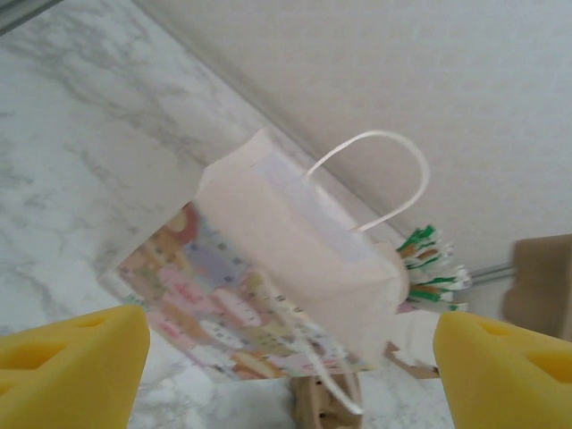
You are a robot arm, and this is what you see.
Query: Estimate depth: the patterned paper bag @ (286, 269). Round it. Don't use digits.
Result: Forty-four centimetres.
Query: Depth of the spot at (121, 137) from the viewer? Round it. Don't use digits.
Result: Fifty-one centimetres.
Query: Depth check: is the spot at (400, 120) in front of the spot at (60, 400) from the camera's point of view? Answer yes or no.
Result: No.
Query: Is it the case that the spot at (146, 310) lies farther from the camera than the spot at (480, 39)? Answer yes or no.
Result: No.
Query: The spot at (405, 160) and the patterned paper bag @ (286, 269): distance? Round it. Don't use digits.
Result: Forty-eight centimetres.
